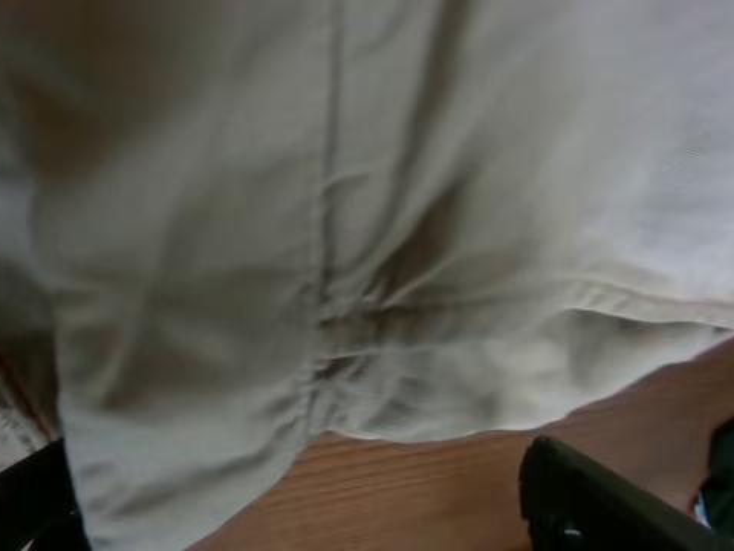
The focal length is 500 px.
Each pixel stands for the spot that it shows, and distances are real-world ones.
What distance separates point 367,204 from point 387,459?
0.123 meters

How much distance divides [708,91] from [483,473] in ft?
0.586

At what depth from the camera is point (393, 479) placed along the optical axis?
8.06 inches

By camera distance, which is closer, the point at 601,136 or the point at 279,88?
the point at 279,88

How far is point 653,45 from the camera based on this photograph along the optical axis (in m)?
0.118

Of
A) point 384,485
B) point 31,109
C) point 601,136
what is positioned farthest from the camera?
point 384,485

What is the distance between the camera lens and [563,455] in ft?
0.278

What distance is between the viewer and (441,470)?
0.218m

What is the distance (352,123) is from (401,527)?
0.680ft

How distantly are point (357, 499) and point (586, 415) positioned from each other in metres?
0.122

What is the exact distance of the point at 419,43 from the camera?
0.291 ft

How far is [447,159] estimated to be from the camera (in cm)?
10.8

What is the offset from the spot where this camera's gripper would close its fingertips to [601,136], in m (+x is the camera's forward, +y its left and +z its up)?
(0.035, -0.068, 0.069)

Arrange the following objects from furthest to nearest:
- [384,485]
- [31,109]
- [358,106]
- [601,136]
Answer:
[384,485] → [601,136] → [358,106] → [31,109]

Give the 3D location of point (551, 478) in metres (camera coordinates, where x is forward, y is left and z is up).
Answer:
(0.087, -0.031, -0.035)

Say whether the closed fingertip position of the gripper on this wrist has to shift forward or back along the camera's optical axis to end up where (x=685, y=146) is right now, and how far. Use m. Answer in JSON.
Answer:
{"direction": "forward", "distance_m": 0.053}

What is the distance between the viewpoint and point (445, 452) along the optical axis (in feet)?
0.689

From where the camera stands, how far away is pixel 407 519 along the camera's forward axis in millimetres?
234

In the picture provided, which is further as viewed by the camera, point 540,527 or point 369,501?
point 369,501

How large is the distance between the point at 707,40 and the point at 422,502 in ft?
0.653

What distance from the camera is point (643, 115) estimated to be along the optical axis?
0.132 m

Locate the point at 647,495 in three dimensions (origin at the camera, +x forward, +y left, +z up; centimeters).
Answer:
(7.2, -3.8, -3.0)

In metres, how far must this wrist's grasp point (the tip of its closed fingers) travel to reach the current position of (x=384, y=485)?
0.123

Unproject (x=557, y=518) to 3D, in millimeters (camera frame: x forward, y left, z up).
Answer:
(86, -32, -41)

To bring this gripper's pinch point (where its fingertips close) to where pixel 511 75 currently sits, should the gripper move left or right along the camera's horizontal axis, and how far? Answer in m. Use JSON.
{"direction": "right", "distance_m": 0.039}

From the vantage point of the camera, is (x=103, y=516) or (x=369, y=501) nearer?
(x=103, y=516)

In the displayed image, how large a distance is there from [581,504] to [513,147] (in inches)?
2.91
